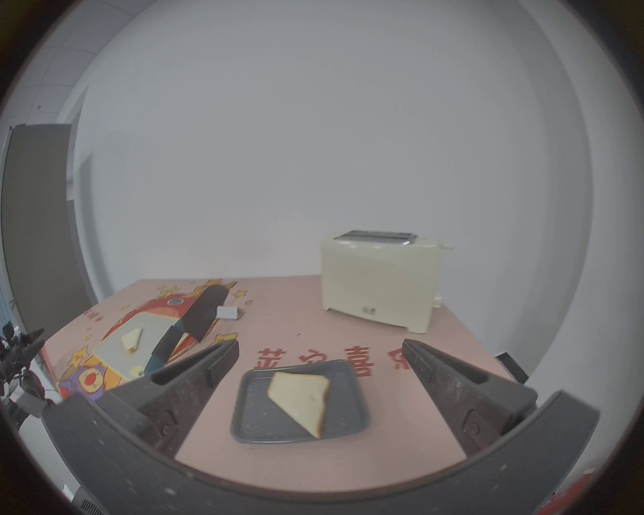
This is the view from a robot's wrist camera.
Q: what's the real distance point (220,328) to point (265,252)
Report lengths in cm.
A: 28.0 centimetres
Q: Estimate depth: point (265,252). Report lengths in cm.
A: 56.6 centimetres
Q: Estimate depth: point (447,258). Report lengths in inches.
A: 23.4 inches
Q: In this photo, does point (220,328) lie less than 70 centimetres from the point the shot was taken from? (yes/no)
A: yes
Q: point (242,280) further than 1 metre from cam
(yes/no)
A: no
